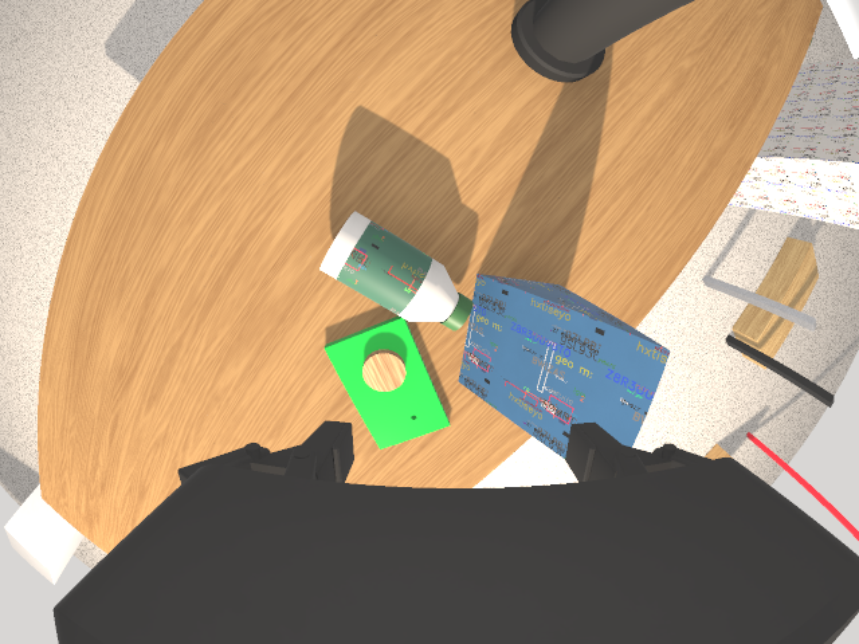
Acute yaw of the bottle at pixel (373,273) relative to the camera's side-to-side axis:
33°
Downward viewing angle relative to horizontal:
70°
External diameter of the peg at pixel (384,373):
3.9 cm
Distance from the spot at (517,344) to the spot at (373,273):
12.6 cm
